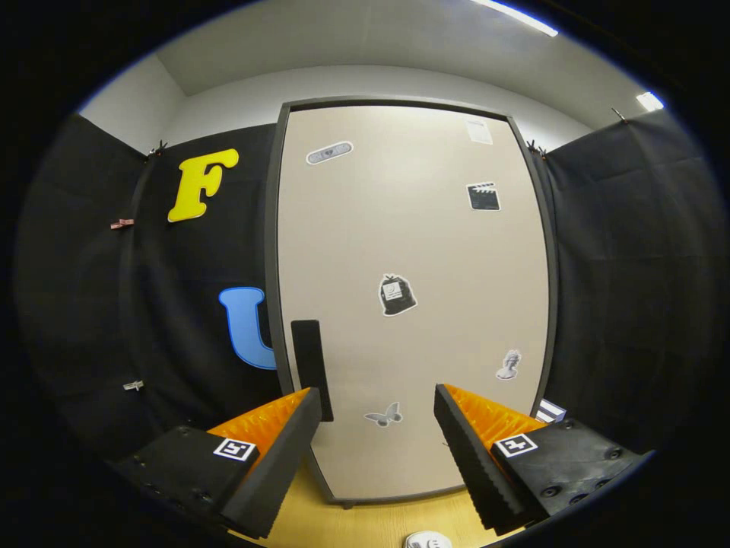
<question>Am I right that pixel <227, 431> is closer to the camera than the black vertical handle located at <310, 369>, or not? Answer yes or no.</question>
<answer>Yes</answer>
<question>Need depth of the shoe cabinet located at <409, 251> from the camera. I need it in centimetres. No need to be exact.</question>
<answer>28 centimeters</answer>
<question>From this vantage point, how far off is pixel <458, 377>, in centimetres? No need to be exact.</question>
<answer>27 centimeters</answer>
